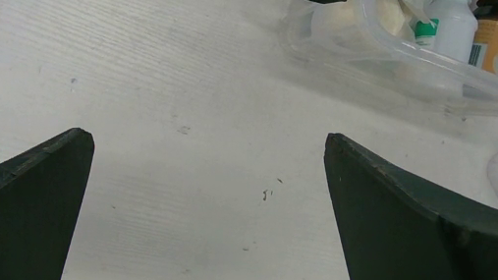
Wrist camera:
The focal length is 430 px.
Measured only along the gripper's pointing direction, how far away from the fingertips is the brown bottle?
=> Around 16.5cm forward.
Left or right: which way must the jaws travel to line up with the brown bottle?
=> That's right.
